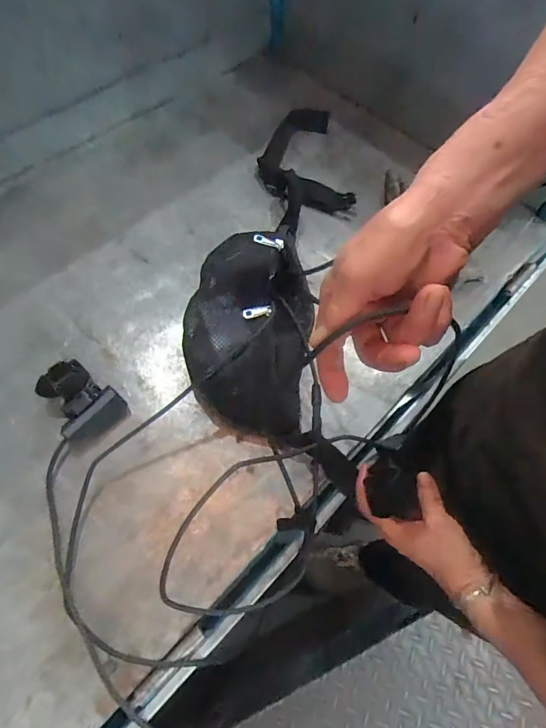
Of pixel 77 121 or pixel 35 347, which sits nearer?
pixel 35 347

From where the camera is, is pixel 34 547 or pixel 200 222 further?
pixel 200 222

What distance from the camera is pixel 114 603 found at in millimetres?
401

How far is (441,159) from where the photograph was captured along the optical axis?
9.85 inches

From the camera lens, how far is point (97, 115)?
26.73 inches

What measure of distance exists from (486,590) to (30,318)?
56.8cm

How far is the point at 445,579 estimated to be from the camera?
1.258 feet

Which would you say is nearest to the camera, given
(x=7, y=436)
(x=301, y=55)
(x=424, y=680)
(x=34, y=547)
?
(x=34, y=547)

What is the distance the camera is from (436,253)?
0.25m

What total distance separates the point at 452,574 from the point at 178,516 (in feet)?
0.89

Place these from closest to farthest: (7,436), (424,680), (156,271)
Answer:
(7,436)
(156,271)
(424,680)

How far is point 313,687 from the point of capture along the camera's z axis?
0.73m

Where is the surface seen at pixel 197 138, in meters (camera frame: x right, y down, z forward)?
(-0.126, -0.376, 0.700)

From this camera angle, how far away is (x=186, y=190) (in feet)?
2.12

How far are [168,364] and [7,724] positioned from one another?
35.6cm

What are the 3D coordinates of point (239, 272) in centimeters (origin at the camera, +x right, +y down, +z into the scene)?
(-4.2, -11.3, 52.0)

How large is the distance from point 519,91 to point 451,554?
35.8 centimetres

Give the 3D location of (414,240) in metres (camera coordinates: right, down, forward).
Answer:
(0.081, -0.071, 0.240)

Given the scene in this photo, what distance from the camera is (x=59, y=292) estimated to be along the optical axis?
0.54 meters

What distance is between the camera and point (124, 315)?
0.55 meters

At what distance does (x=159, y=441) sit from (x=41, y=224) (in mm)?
346

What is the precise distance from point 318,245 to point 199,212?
186 millimetres

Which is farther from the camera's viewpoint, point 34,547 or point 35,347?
point 35,347
